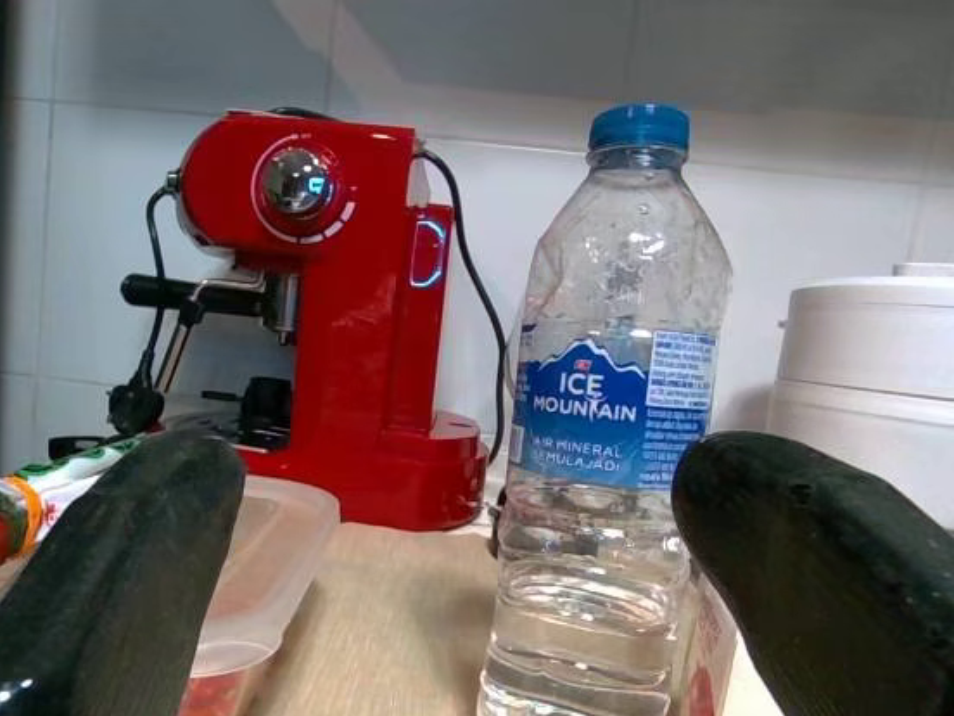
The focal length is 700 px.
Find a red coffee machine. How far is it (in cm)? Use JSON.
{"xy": [337, 241], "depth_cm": 48.5}
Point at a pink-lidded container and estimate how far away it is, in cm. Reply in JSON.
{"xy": [287, 519], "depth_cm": 29.8}
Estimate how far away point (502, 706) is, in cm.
22.7
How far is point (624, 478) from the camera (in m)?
0.201
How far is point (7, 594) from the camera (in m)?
0.061
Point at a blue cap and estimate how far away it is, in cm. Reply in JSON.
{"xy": [629, 125], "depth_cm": 21.5}
